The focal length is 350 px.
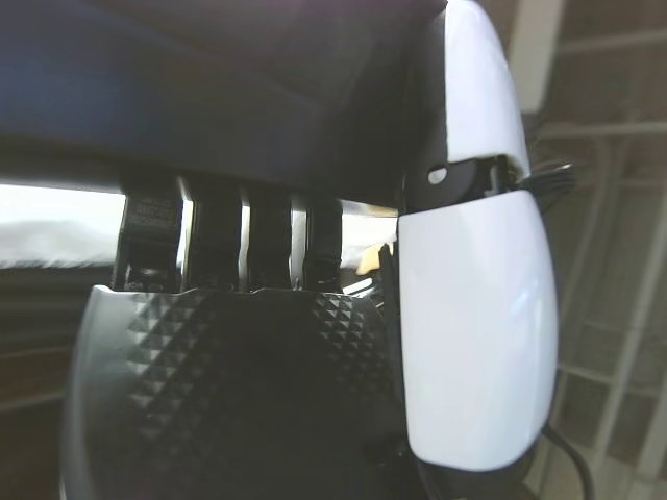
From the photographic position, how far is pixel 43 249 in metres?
0.32

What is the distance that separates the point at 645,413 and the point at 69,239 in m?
2.32

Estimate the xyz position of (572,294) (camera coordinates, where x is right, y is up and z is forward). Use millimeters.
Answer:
(1278, -110, 1919)

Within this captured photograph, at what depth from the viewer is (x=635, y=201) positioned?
177.8cm

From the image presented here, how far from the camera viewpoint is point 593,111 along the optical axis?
1.80m

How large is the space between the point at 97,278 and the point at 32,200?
0.10 metres

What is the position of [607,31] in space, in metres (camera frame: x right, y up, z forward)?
(1.373, 1.270, 1.736)

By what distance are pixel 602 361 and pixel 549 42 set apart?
1.74m

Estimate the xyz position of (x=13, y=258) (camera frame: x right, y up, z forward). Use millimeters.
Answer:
(-299, 14, 302)

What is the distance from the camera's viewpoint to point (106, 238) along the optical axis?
0.35m

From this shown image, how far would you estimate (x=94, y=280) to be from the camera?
1.185ft

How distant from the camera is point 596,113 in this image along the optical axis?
1800 millimetres

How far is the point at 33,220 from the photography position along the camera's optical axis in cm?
29.9

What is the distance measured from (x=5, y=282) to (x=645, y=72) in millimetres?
2557

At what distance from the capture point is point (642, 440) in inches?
65.53

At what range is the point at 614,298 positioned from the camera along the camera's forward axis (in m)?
1.86
